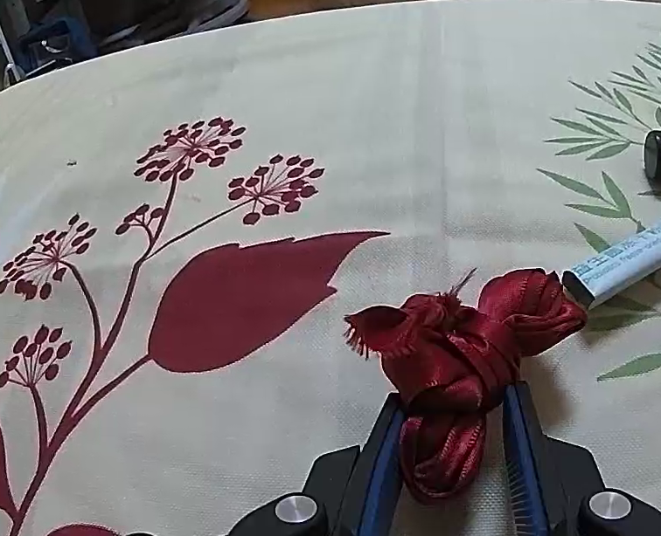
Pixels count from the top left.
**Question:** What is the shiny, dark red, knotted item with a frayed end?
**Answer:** A bundled satin ribbon or fabric strip

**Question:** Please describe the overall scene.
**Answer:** A gripper with black and blue jaws is positioned around a knotted bundle of shiny dark red fabric. The bundle rests on a cream cloth printed with dark red and green plant designs. A pale blue cylindrical object with a dark end lies to the right, and some clutter is visible beyond the cloth at the upper left.

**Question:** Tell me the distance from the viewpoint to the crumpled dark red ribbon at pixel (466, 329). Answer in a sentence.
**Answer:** In camera coordinates, the crumpled dark red ribbon at pixel (466, 329) has a depth of 0.110 m.

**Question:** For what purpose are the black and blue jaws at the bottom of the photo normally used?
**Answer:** Gripping and picking up objects

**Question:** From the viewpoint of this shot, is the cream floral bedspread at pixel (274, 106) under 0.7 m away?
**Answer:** Yes

